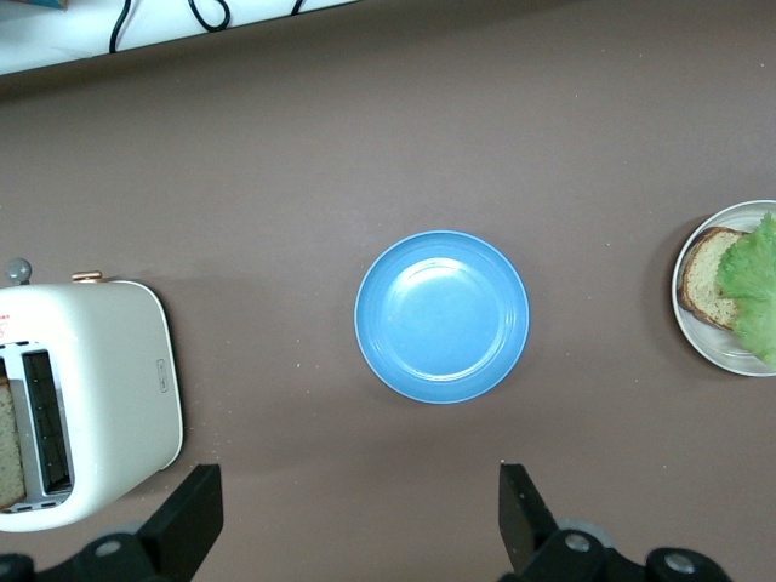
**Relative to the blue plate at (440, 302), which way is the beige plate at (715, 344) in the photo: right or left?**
Right.

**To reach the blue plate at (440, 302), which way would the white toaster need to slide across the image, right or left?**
Right.

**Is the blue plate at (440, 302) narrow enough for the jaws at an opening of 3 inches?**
No.

